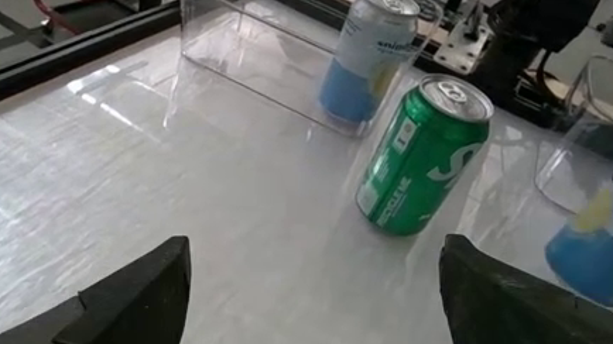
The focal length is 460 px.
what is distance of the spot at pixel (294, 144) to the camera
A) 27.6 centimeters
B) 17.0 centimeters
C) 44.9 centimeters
C
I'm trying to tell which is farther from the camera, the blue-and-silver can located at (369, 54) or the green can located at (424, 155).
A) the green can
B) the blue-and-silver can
B
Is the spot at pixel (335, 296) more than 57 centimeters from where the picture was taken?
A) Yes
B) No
B
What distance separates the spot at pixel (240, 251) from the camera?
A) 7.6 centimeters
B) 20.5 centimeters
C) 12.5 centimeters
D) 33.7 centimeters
D
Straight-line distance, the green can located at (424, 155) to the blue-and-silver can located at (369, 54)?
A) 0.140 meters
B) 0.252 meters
A
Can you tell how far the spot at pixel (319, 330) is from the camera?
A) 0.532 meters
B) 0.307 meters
B
